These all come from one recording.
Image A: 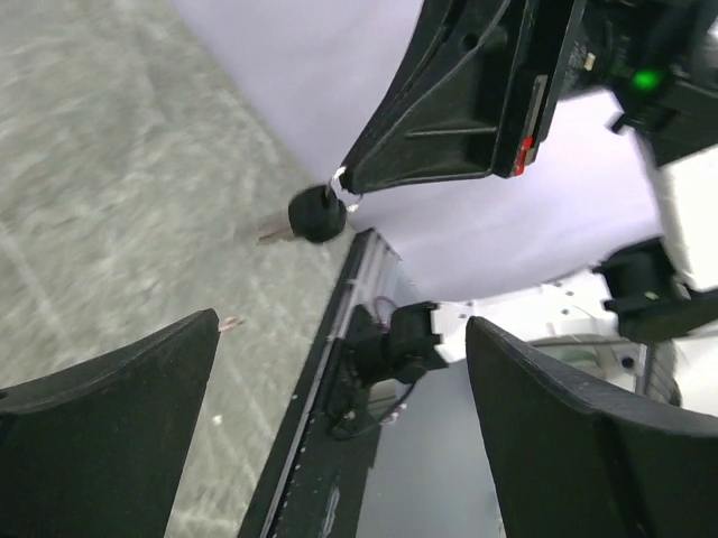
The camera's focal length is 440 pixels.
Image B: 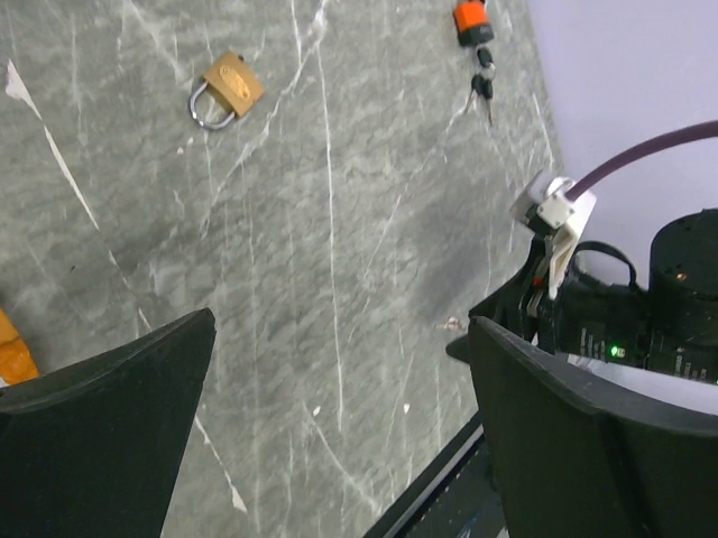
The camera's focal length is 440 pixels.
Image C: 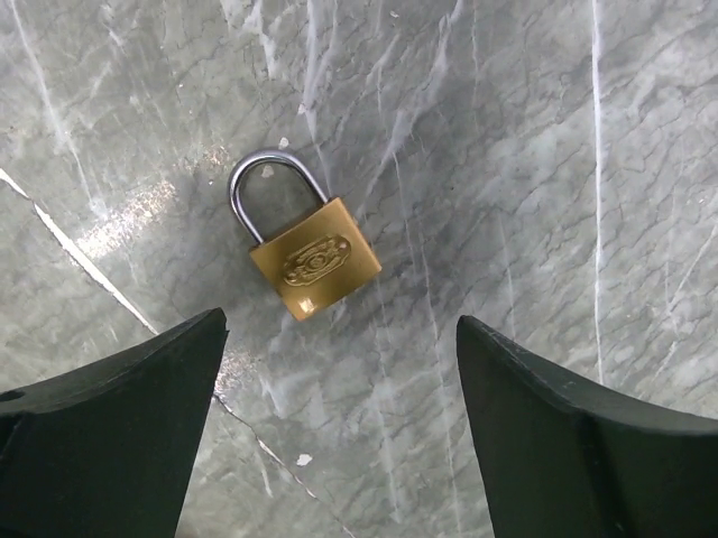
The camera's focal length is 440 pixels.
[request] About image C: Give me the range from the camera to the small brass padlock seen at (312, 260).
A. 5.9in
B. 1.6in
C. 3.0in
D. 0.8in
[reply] A
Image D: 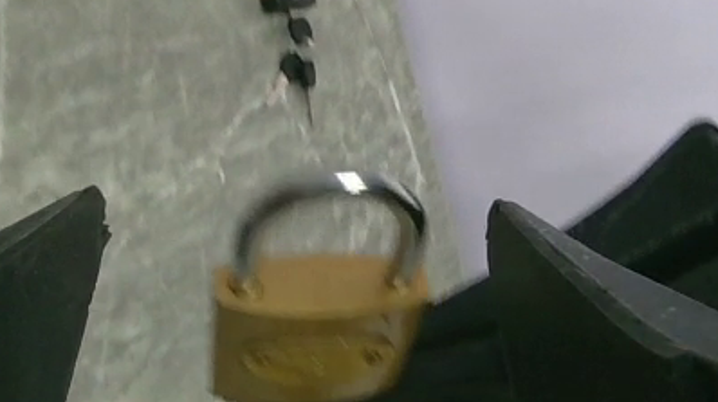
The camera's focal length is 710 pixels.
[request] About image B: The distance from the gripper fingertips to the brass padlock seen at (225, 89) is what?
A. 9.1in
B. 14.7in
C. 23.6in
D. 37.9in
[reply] A
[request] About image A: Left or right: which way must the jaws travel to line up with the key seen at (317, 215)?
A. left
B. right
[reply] A
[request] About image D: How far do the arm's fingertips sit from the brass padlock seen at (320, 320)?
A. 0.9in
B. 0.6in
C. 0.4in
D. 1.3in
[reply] D
